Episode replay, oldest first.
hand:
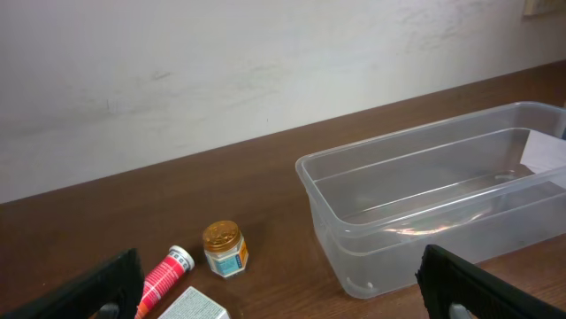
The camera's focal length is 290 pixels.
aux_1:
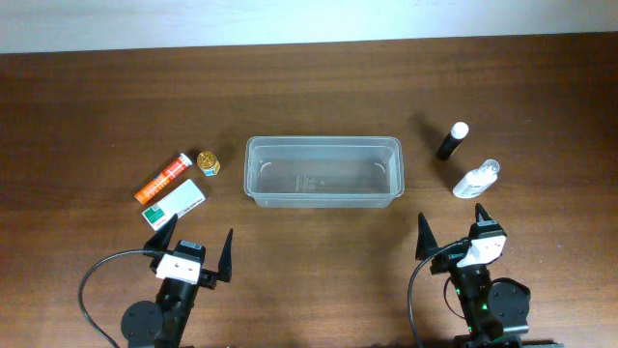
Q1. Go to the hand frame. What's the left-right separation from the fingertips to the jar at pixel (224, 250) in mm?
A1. 61 millimeters left

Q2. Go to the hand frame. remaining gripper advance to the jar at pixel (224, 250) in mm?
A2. 152 millimeters

